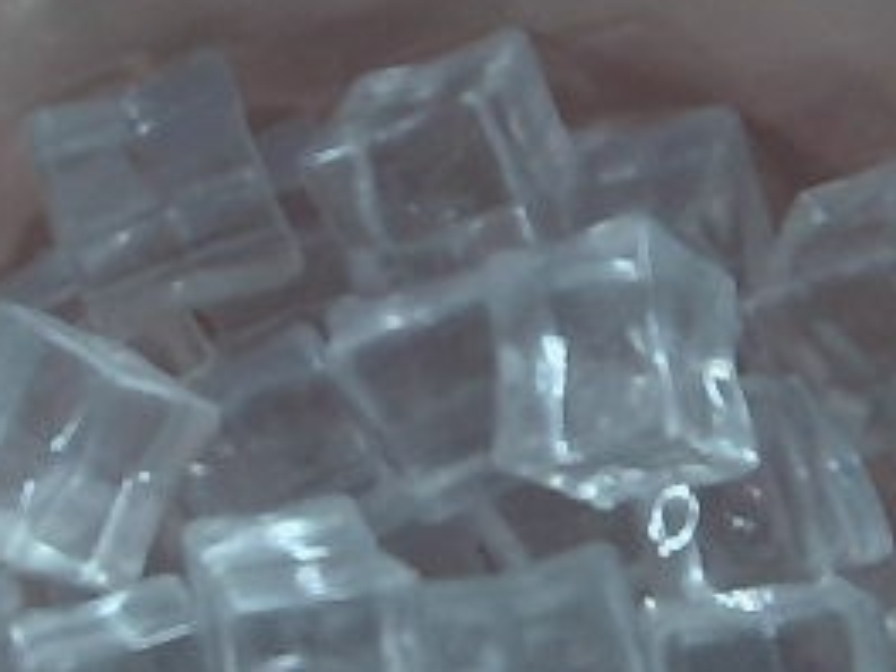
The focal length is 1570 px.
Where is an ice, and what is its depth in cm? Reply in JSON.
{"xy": [619, 405], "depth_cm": 15.9}
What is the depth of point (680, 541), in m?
0.17
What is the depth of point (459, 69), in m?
0.17
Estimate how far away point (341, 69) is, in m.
0.17
